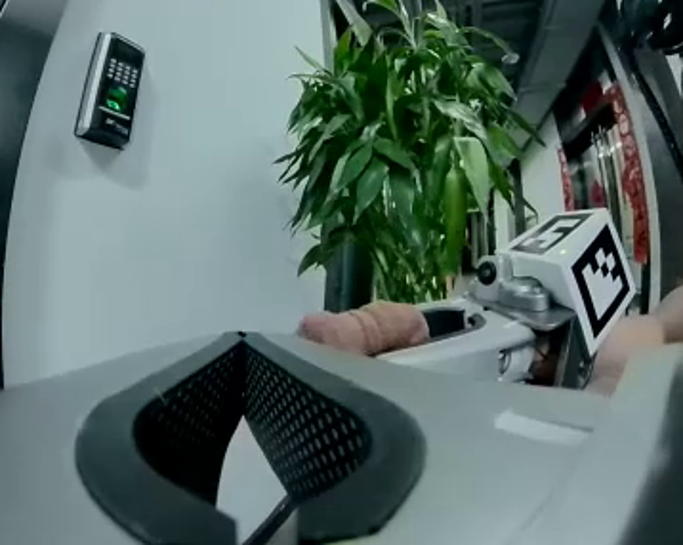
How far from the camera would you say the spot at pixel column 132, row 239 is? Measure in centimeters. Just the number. 37.7
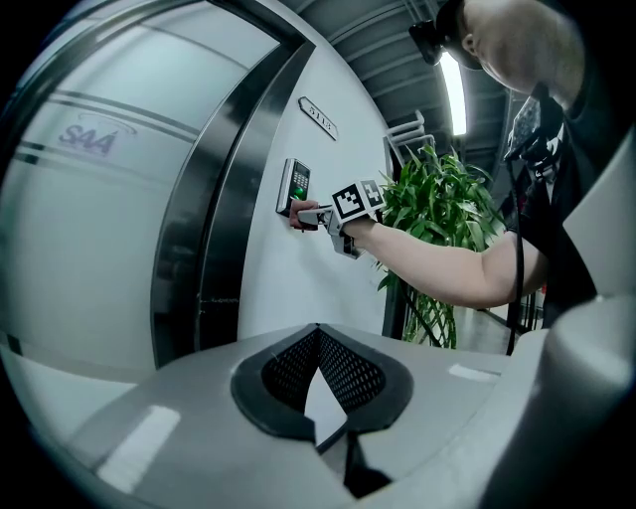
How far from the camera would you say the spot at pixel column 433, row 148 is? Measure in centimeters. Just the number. 166.5
